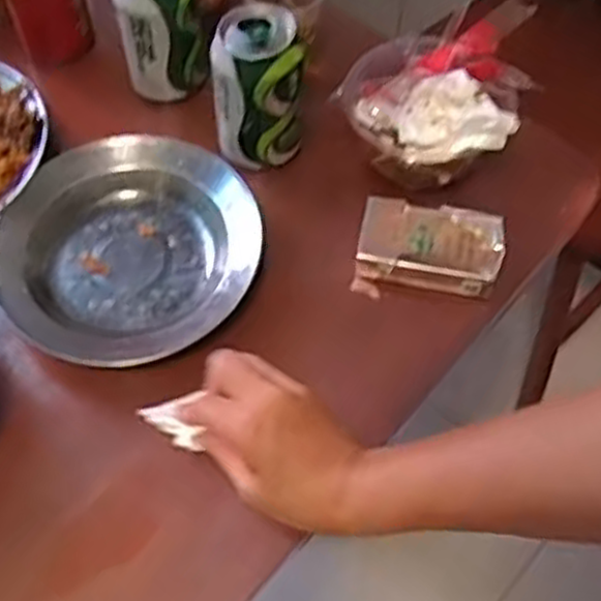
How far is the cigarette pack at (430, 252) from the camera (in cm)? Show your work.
Edge pixels: (359, 233), (504, 259)
Real span ≈ 10.4 cm
Span in pixels = sqrt((504 - 359)^2 + (259 - 233)^2) = 147 px
Focal length ≈ 810 px
Distance = focal length * real span / span in pixels = 810 * 10.4 / 147 = 57.3 cm
